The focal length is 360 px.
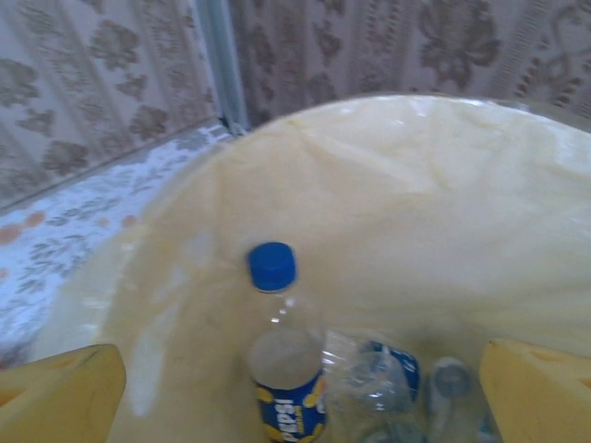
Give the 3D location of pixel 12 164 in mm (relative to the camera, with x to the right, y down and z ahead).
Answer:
(-425, -84, 530)

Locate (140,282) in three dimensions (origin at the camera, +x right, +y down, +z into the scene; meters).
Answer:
(-0.064, 0.025, 0.146)

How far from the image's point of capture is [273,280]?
220 millimetres

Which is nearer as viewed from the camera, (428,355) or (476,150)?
(476,150)

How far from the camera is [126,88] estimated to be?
0.555m

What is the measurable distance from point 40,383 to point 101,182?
0.573m

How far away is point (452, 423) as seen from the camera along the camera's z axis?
0.314 m

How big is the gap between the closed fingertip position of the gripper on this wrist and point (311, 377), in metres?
0.180

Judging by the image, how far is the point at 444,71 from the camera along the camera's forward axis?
0.265 metres

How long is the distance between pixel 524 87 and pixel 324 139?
0.439ft

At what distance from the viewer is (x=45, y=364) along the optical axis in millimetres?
78

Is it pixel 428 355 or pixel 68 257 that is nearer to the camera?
pixel 428 355

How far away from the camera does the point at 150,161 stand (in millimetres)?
594

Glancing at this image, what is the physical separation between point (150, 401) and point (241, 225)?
99 mm

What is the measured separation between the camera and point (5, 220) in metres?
0.530

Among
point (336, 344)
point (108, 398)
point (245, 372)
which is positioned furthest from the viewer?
point (336, 344)

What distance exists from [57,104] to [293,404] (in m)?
0.522

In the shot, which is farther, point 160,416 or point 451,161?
point 451,161

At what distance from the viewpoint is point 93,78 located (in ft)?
1.701

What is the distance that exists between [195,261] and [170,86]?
1.653 ft

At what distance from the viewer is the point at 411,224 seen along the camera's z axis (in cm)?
26.1

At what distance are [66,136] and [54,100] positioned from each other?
0.060 meters

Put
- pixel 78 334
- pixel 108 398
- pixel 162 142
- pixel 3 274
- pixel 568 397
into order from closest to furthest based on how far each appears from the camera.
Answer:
1. pixel 568 397
2. pixel 108 398
3. pixel 78 334
4. pixel 3 274
5. pixel 162 142

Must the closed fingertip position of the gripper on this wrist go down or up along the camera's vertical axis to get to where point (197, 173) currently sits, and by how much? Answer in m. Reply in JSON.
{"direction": "up", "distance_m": 0.058}

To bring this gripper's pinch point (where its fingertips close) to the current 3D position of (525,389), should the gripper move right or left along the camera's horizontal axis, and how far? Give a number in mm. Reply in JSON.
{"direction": "right", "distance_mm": 48}

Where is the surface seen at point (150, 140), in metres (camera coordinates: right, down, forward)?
(-0.262, -0.143, 0.638)

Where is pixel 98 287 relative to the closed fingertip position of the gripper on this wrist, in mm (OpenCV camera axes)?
(-73, -12, 35)
